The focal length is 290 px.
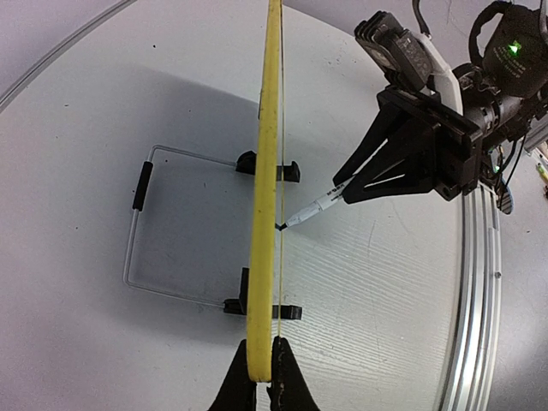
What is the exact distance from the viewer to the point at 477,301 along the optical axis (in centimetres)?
32.5

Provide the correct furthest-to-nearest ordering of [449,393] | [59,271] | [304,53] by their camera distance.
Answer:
[304,53] > [449,393] > [59,271]

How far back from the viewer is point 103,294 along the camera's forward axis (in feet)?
0.785

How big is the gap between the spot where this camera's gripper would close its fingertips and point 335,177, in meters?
0.157

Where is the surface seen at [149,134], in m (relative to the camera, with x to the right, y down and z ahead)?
(-0.140, -0.078, 0.324)

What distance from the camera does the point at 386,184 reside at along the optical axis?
0.214m

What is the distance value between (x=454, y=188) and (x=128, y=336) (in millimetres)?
308

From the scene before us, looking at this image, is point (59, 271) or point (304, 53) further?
point (304, 53)

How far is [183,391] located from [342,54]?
0.578 metres

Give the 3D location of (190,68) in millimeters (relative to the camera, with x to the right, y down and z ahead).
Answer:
(-112, -194, 387)

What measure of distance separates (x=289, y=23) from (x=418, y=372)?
2.032 feet

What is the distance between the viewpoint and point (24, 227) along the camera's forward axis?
240 millimetres

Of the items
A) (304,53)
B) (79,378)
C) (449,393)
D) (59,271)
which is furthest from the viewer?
(304,53)

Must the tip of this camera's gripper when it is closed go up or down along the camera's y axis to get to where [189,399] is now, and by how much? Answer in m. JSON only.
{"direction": "down", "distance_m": 0.130}

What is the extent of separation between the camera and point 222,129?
35.2 cm

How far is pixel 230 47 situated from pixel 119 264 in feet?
1.199

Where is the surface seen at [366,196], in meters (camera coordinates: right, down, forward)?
(0.076, -0.003, 0.214)

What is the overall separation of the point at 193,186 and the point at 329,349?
0.741ft

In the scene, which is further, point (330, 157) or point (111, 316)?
point (330, 157)

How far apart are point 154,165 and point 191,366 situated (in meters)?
0.214

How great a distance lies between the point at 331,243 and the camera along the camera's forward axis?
0.321m

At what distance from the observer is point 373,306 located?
0.981 feet

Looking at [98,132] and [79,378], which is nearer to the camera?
[79,378]

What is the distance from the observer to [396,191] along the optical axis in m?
0.215

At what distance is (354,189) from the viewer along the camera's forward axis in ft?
0.680

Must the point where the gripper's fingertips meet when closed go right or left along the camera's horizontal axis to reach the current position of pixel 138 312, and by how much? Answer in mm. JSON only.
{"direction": "left", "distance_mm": 121}

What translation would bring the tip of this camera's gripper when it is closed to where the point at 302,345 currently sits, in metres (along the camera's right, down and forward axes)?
(0.035, 0.092, 0.170)
